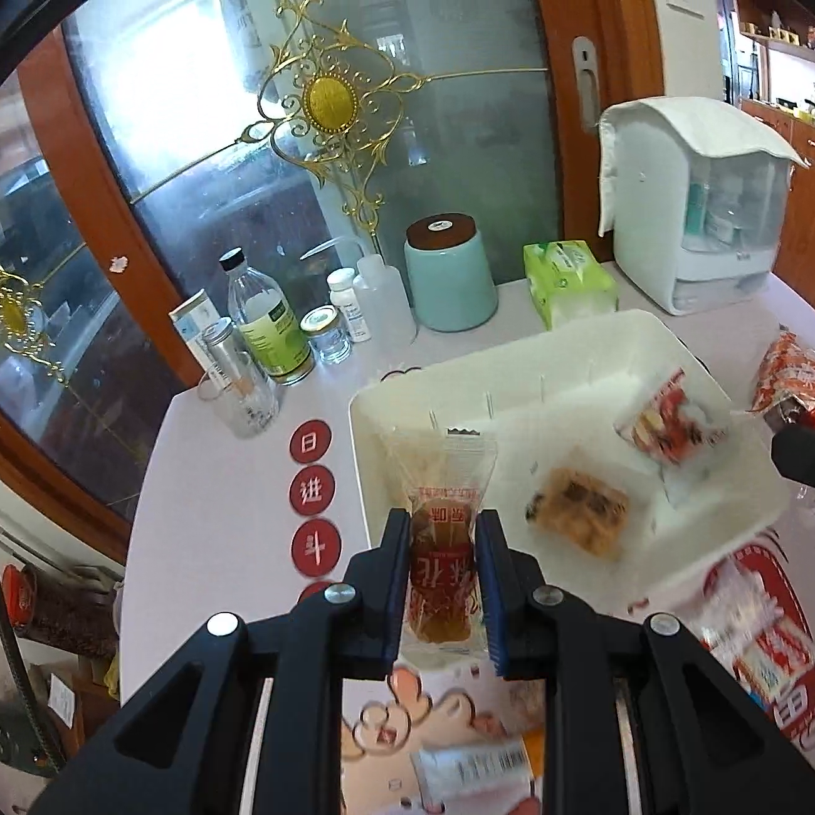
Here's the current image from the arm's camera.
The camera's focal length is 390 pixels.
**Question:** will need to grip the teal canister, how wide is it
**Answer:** 10.1 cm

